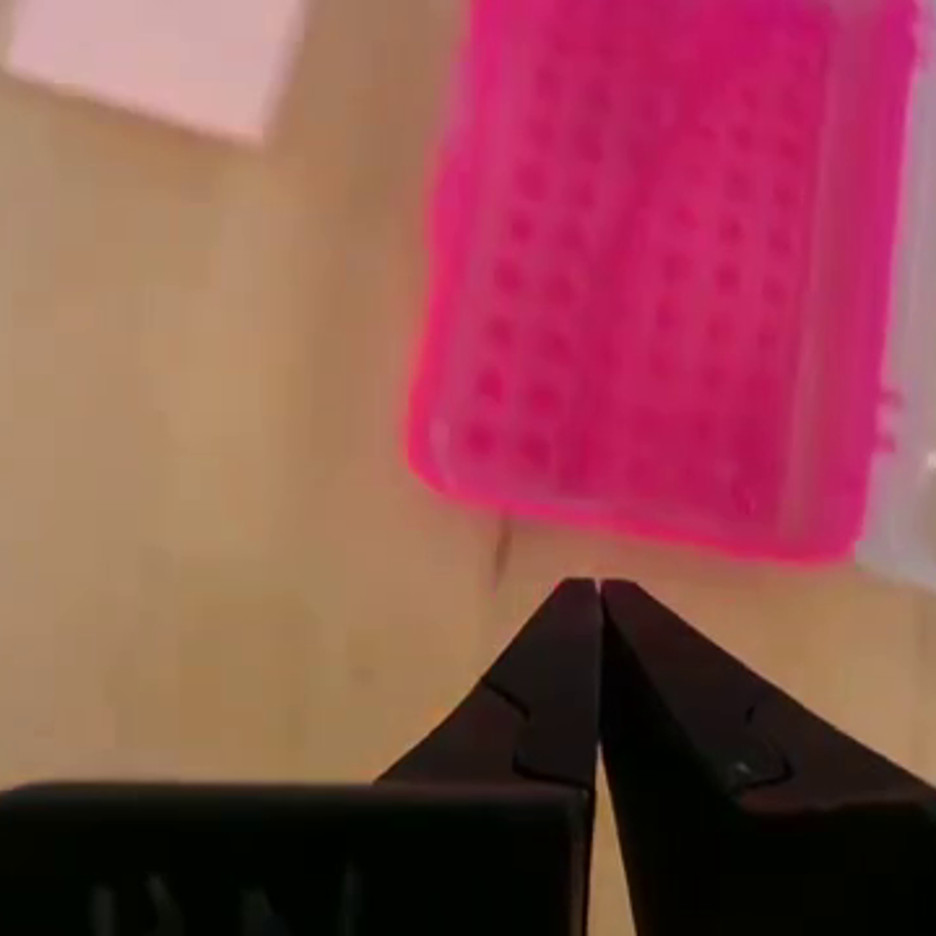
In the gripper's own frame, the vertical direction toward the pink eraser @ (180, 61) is up.
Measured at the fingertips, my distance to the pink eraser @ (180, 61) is 8.9 inches.
